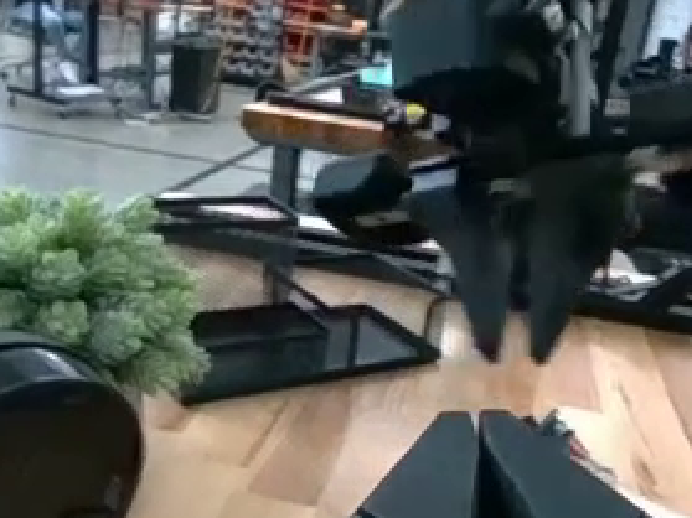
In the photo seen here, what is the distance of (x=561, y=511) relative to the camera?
0.071 m

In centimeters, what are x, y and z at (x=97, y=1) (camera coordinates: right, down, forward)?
(-146.8, -153.3, 504.9)

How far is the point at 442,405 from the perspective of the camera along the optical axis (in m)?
0.523

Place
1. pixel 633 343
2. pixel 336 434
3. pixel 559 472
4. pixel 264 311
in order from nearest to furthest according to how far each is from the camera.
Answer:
pixel 559 472
pixel 336 434
pixel 264 311
pixel 633 343

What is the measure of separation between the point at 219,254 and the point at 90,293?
0.373 metres

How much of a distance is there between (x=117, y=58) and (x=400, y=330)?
5043mm

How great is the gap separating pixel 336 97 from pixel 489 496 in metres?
2.027

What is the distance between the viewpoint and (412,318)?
0.663 meters

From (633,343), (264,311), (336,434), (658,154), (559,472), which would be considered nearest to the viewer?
(559,472)

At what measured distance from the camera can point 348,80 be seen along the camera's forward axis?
7.337ft

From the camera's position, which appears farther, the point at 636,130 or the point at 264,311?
the point at 264,311

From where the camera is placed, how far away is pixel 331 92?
2.103 meters

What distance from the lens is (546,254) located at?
340 mm

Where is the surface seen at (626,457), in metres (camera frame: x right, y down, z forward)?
(0.175, 0.124, 0.481)

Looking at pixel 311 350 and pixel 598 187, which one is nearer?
pixel 598 187

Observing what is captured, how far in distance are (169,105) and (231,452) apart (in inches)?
200.60

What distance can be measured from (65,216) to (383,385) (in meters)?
0.255

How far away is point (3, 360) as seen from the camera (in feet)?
0.817

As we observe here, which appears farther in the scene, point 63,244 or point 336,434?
point 336,434

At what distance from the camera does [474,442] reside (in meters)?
0.090

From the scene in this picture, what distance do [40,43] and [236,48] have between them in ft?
3.914

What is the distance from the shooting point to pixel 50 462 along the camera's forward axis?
0.263 metres

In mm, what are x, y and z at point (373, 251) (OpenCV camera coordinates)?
(28, -7, 793)
